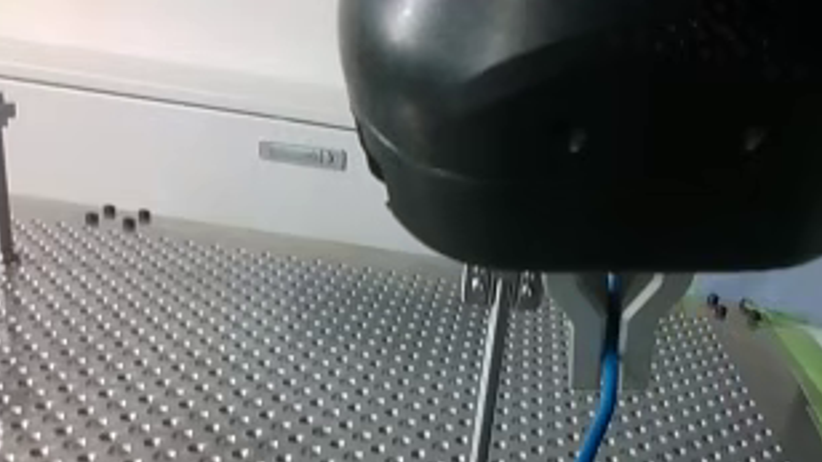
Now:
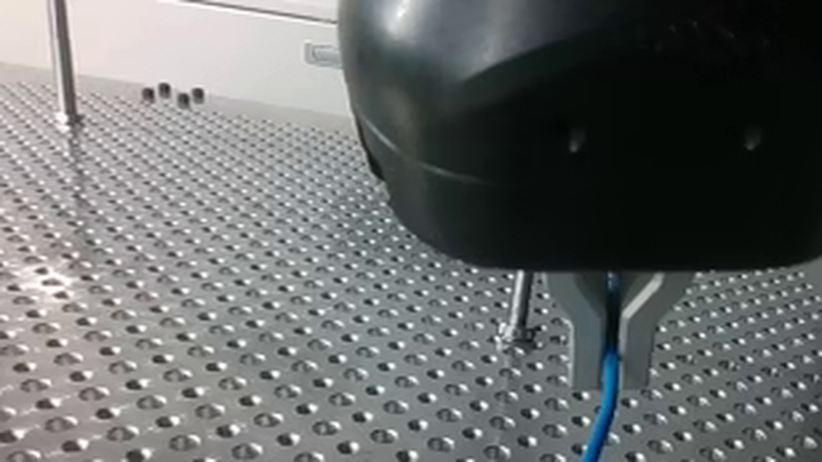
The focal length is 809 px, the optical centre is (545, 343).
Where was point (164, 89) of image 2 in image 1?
[109, 212]
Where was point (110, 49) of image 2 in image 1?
[58, 146]
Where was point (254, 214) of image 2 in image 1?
[196, 374]
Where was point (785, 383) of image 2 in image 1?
out of view
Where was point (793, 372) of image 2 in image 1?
out of view
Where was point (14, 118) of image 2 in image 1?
out of view
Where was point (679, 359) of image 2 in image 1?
out of view
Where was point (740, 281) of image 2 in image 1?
[699, 431]
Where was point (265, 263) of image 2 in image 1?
[204, 441]
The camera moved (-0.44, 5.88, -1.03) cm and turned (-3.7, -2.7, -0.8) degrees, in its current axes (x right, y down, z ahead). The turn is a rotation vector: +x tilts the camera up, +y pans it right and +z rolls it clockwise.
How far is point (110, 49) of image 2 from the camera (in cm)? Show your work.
Match in image 1: (58, 146)
Lens distortion: small
Corrected for the turn = (58, 146) rotated by (3.7, 2.7, 0.8) degrees = (103, 89)
Disparity in y = 89 - 49 = 40 px
Pixels from centre = 89 - 343 = -254 px
Depth = (focal length · move down - pixels from centre · move ahead) / disparity = (809 · 5.88 - (-254) · (-1.03)) / 40 = (4756.92 - 261.62) / 40 = 4495.3 / 40 = 112.4 cm
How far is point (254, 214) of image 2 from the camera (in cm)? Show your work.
Match in image 1: (196, 374)
Lens distortion: small
Corrected for the turn = (196, 374) rotated by (3.7, 2.7, 0.8) degrees = (240, 317)
Disparity in y = 317 - 214 = 103 px
Pixels from centre = 317 - 343 = -26 px
Depth = (focal length · move down - pixels from centre · move ahead) / disparity = (809 · 5.88 - (-26) · (-1.03)) / 103 = (4756.92 - 26.78) / 103 = 4730.14 / 103 = 45.9 cm
